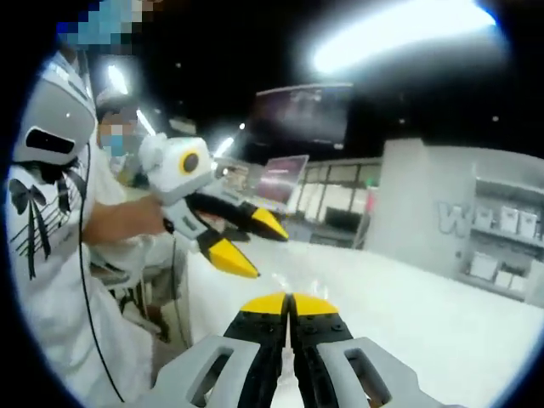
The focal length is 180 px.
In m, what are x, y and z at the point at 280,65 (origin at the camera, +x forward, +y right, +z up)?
(1.974, -0.057, 2.111)

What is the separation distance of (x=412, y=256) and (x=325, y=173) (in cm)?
319.5

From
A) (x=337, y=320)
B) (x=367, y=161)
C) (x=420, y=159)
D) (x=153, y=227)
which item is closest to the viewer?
(x=337, y=320)

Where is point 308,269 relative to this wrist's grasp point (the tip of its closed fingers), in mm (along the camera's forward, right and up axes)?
(347, 55, -104)

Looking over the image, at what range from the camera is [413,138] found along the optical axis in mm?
2423

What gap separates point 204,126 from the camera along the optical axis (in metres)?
4.147

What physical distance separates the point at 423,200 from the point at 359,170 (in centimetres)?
193.7

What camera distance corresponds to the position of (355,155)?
400.6 cm

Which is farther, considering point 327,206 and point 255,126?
point 327,206

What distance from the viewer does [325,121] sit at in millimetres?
692

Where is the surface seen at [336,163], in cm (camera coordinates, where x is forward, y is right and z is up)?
(453.8, 138.5, 125.8)

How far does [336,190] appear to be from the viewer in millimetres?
4383

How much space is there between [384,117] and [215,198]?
3.168m

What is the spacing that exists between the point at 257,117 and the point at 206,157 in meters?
0.828

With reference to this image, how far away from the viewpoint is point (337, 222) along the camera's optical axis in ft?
10.686

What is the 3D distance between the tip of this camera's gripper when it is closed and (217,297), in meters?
0.153

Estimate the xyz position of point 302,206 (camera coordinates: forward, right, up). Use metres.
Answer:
(5.189, 0.526, 0.141)

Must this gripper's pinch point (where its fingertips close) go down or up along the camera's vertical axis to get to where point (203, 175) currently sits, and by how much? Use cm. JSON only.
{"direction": "up", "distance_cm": 9.8}

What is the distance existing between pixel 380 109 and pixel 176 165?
3065mm

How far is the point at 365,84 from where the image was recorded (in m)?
1.880

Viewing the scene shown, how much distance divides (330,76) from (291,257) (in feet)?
8.507

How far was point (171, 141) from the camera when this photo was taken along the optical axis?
16.7 centimetres

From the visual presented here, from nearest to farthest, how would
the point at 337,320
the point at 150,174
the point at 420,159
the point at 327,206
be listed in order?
the point at 337,320, the point at 150,174, the point at 420,159, the point at 327,206

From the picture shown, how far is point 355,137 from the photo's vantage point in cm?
332.8

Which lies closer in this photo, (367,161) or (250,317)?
(250,317)

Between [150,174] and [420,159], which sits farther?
[420,159]

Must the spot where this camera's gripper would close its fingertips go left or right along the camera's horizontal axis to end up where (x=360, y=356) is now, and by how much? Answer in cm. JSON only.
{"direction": "right", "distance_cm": 1.8}
